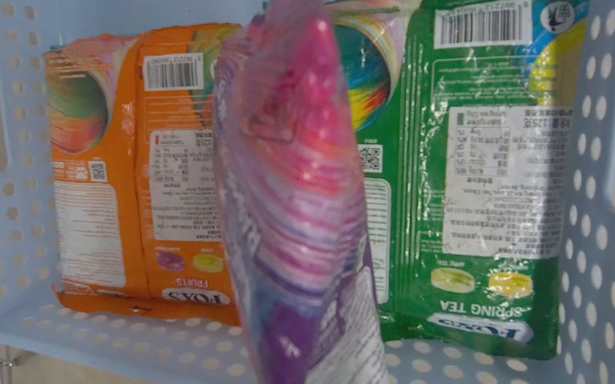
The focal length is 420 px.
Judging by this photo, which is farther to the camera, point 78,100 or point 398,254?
point 78,100

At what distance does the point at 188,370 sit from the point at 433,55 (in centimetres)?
18.2

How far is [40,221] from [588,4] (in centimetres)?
31.8

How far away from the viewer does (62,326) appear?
9.70 inches

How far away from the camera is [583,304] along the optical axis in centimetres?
18.3

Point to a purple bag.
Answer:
(297, 168)

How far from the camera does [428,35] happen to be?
181mm

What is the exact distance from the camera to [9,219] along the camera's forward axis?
253mm

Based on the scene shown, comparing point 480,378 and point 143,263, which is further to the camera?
point 143,263

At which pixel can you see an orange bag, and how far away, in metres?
(126, 170), 0.237 metres

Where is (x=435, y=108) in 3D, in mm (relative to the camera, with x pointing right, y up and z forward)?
(53, 33, 185)

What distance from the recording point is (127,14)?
25.6cm

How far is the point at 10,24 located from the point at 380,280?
25.7cm

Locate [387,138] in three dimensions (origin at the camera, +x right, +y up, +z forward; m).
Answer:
(0.035, 0.022, 0.192)

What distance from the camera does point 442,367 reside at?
0.220 m

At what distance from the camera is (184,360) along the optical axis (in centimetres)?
22.2

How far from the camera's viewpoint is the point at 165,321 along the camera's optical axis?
0.254 m

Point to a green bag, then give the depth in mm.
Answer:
(493, 168), 185 mm

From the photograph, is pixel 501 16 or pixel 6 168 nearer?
pixel 501 16

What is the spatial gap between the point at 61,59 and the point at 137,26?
0.163 feet
